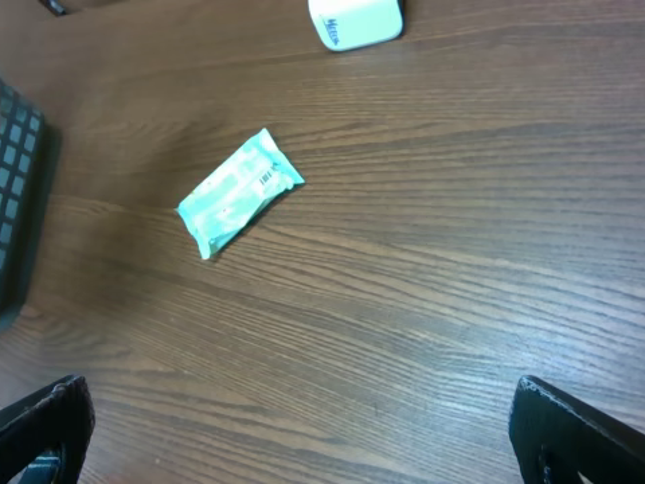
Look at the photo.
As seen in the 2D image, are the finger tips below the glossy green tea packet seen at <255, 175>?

Yes.

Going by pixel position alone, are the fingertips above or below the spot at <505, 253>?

The fingertips appear below the spot at <505, 253> in the photo.

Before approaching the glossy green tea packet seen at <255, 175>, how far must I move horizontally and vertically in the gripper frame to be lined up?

You'd move 46 mm left and 55 mm down.

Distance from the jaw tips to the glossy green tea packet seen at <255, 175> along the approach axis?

Approx. 362 mm.

